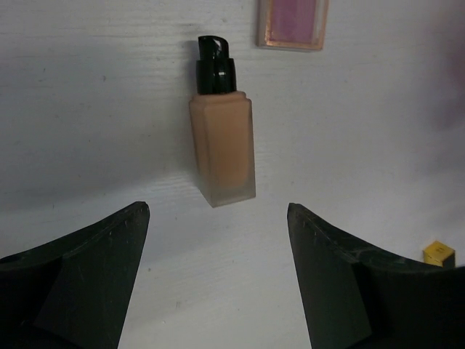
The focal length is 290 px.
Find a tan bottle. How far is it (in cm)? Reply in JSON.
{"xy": [221, 145], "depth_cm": 17.0}
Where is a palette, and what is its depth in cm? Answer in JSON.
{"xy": [293, 23], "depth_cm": 18.4}
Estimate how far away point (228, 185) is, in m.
0.180
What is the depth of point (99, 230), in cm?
10.2
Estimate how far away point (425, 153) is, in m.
0.286
